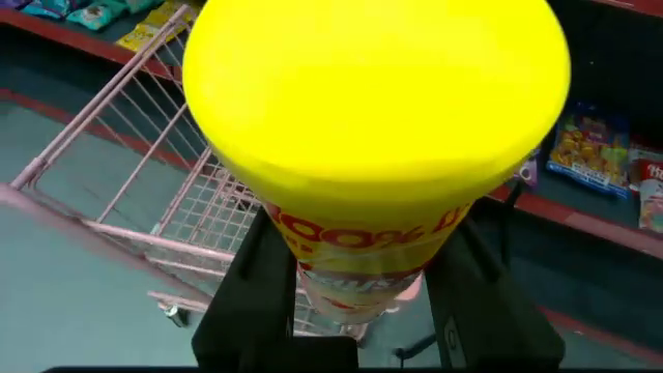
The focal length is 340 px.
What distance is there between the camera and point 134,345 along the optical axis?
3.234 ft

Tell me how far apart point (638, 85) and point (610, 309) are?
67.0cm

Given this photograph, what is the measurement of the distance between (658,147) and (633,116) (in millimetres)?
87

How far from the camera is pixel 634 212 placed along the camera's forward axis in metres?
0.69

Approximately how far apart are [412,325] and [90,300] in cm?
100.0

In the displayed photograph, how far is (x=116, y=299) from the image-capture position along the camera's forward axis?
1.05 meters

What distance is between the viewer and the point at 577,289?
1.03 metres

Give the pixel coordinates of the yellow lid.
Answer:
[374, 93]

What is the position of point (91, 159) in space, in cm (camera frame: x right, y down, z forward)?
(-94.8, -14.1, 133.1)

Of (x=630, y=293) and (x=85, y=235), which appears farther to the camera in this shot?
(x=630, y=293)

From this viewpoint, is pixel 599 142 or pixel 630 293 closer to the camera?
pixel 599 142

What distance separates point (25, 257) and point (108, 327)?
396 millimetres

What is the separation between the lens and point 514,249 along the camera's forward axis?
106.3 cm

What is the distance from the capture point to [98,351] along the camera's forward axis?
0.98 meters

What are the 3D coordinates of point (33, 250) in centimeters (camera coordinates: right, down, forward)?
(-98.2, 18.4, 111.2)

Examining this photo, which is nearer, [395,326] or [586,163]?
[586,163]

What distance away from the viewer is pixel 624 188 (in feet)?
2.24

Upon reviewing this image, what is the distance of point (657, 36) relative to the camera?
2.158 feet
